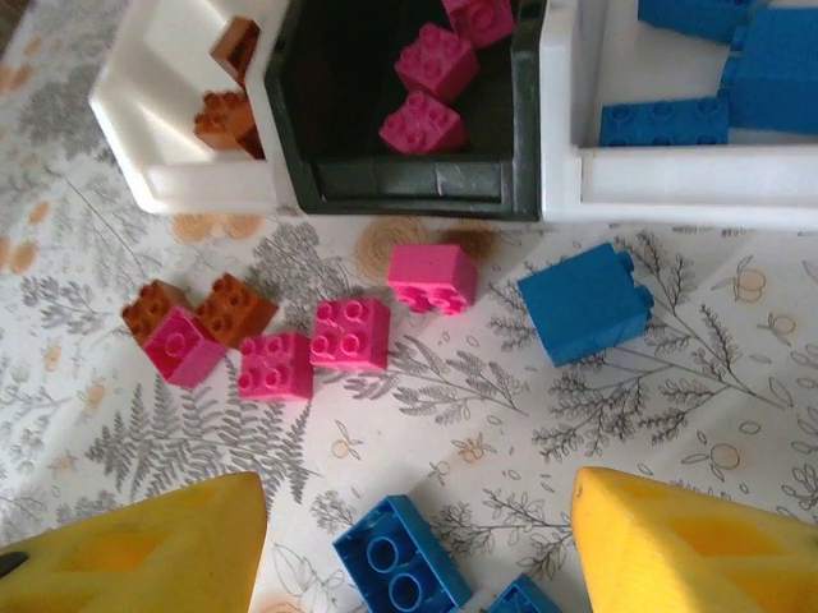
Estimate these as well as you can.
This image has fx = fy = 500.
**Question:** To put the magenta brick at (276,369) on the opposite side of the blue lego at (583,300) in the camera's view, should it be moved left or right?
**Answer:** right

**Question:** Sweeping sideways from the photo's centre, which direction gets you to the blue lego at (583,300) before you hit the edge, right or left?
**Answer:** right

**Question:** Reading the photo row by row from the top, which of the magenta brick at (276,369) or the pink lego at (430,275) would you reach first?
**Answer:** the pink lego

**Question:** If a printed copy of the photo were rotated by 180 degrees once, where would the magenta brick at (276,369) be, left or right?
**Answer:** right

